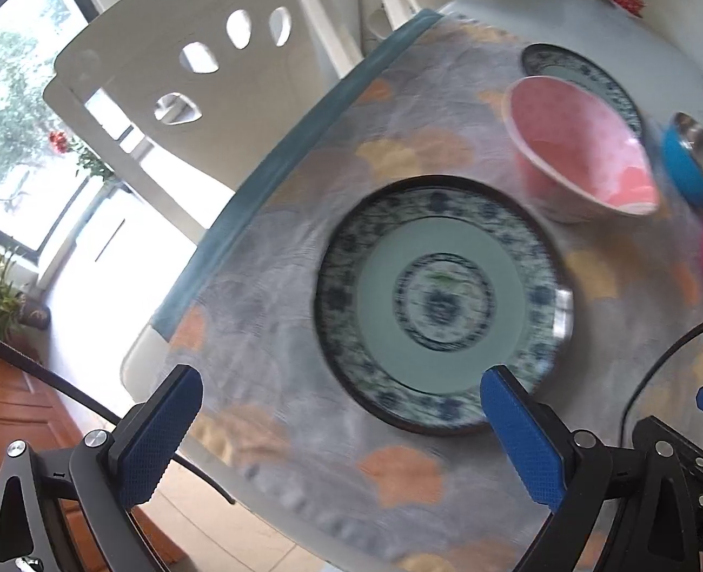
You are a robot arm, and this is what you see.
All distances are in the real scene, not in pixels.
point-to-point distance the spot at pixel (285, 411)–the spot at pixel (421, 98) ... 11.5 in
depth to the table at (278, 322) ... 8.8 in
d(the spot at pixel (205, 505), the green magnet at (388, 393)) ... not in this picture
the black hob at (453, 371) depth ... not in view
